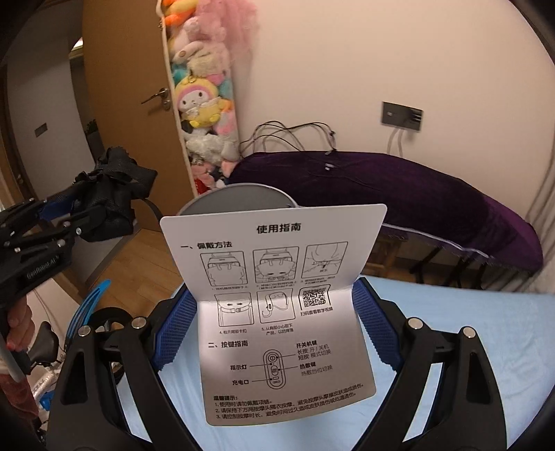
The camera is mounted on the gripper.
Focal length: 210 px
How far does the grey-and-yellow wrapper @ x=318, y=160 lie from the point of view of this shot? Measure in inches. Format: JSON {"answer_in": null}
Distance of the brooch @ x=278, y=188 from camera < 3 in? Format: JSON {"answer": null}
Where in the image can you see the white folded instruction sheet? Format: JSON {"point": [278, 305]}
